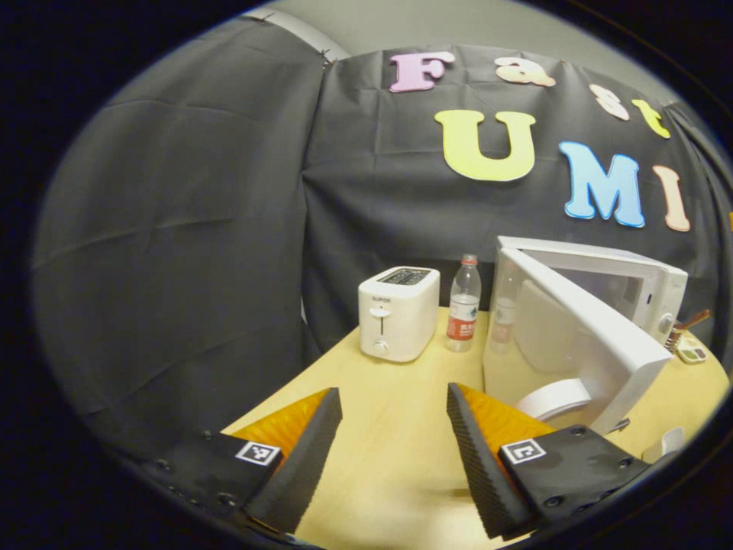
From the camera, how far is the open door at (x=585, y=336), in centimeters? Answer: 11.0
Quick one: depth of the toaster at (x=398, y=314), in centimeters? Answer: 44.4
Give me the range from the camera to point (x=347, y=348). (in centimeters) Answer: 54.8
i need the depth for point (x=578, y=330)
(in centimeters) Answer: 12.0
